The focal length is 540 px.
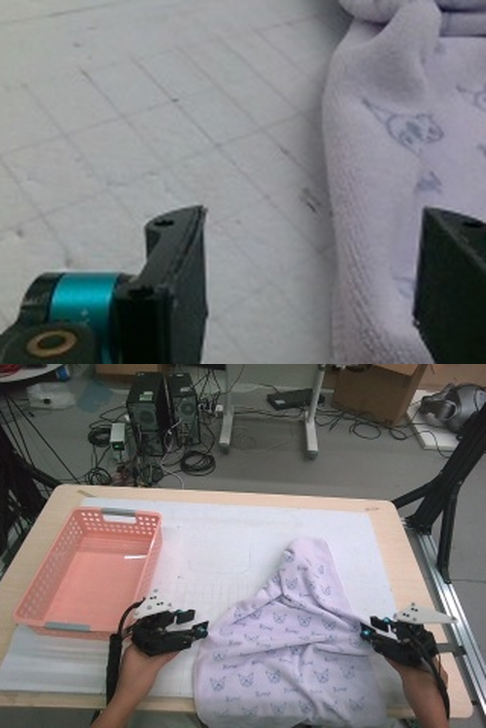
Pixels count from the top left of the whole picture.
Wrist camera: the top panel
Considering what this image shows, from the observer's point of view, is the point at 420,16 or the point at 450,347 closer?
the point at 450,347

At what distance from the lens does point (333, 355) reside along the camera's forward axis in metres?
0.130

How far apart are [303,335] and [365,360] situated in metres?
0.019

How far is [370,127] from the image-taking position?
0.181 meters

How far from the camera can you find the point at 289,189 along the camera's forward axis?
166 mm

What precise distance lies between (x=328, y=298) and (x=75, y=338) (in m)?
0.086

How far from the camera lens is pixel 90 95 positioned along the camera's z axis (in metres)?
0.173

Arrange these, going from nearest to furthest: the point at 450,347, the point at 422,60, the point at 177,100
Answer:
the point at 450,347
the point at 177,100
the point at 422,60

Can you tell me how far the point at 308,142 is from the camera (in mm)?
185

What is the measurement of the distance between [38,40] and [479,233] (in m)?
0.155

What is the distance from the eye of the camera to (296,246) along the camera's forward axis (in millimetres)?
151

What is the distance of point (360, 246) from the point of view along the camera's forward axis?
0.140 m

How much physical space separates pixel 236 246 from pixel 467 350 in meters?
0.076

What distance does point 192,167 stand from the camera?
0.162m

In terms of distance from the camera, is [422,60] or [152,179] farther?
[422,60]

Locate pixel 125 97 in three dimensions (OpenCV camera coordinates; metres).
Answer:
(-0.038, -0.027, 0.177)

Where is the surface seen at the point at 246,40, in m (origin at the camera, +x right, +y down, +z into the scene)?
(0.002, -0.056, 0.219)
